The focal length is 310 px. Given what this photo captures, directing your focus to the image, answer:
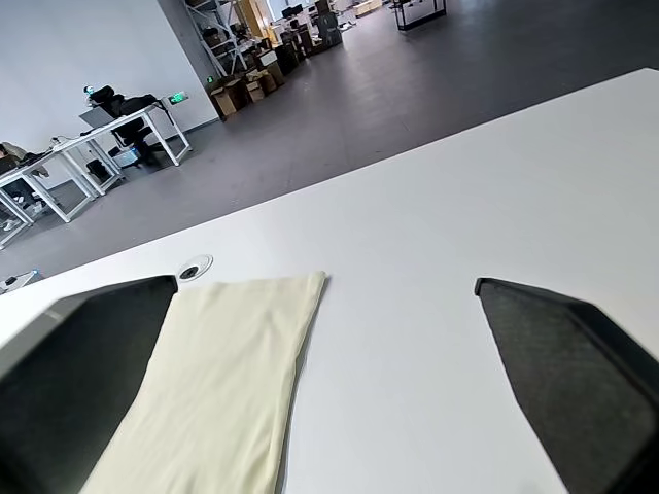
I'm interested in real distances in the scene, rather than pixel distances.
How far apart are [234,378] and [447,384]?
0.176 m

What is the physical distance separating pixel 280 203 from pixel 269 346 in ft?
0.944

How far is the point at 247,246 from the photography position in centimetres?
44.7

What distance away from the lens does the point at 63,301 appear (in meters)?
0.063

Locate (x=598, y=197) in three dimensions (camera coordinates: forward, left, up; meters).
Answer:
(0.286, -0.249, 0.062)

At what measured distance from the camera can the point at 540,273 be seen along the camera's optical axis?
0.247m

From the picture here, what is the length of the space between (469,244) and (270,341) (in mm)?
209

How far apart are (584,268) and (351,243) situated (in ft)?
0.694

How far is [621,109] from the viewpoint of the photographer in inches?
14.85

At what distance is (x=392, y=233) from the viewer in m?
0.352

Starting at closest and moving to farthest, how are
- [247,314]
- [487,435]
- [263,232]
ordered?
1. [487,435]
2. [247,314]
3. [263,232]

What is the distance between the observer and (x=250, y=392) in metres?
0.258

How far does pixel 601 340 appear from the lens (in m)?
0.054

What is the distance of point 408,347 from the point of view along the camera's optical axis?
23.8 centimetres

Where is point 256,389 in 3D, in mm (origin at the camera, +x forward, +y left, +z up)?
(258, 59, -103)

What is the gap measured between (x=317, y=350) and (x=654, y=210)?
0.991 ft

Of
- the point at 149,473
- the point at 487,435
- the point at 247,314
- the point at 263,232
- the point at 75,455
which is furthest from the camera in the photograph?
the point at 263,232

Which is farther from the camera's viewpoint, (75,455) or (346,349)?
(346,349)

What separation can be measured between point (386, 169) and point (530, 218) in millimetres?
225

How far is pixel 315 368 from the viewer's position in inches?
9.95

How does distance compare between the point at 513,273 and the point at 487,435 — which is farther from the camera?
the point at 513,273

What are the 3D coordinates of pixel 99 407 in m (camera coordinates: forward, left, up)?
(0.064, 0.047, -0.029)

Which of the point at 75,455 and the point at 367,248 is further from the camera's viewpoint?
the point at 367,248
